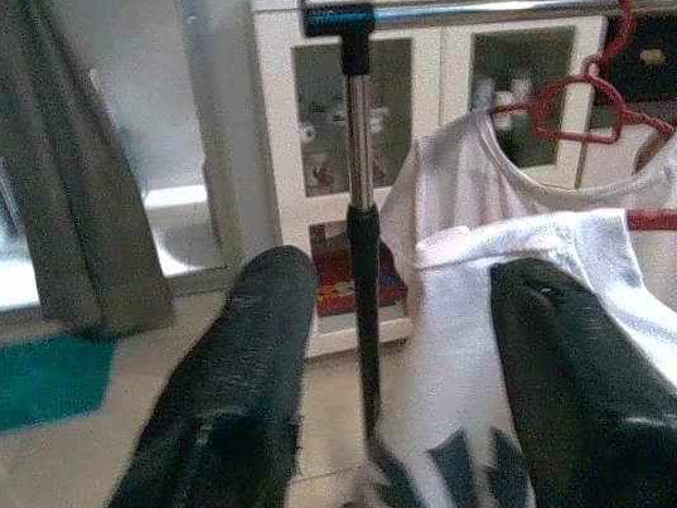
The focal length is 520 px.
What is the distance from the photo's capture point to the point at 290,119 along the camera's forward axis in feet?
3.106

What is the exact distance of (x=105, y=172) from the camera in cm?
118.7

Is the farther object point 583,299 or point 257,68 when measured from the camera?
point 257,68

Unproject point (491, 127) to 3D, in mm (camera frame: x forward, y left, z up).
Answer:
(521, -159, 131)

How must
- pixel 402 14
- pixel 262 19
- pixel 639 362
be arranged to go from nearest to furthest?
1. pixel 639 362
2. pixel 402 14
3. pixel 262 19

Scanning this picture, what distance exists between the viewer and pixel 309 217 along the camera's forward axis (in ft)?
3.410

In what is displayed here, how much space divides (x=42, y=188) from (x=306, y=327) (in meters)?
1.295

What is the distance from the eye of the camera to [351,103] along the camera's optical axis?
1.463 feet

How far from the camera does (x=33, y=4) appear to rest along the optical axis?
106.1cm

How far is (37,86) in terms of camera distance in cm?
113.6

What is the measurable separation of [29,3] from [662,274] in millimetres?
1245

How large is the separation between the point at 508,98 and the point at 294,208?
512mm

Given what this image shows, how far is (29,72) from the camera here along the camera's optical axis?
1.119m

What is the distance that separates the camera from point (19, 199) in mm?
1234

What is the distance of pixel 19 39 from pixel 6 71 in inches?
2.86

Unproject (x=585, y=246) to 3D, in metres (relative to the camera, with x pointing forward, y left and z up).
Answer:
(0.270, -0.134, 0.004)

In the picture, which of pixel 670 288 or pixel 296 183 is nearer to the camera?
pixel 670 288

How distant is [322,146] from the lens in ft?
3.355

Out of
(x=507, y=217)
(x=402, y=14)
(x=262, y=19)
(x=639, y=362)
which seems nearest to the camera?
(x=639, y=362)

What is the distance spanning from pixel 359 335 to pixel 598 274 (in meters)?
0.344

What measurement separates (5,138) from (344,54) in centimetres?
107.4

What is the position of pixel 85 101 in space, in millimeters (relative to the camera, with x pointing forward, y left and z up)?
(1161, 576, 347)
